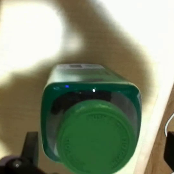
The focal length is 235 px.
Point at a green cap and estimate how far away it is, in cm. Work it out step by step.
Position in the image: (96, 141)
Edges: (56, 138), (135, 138)
Span in pixels = 135 - 56 = 79 px
Real span ≈ 5.6 cm
Depth = focal length × real span / span in pixels = 235 × 5.6 / 79 = 16.7 cm
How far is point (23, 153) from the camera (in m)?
0.127
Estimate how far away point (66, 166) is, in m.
0.172
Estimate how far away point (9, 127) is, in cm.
36.6
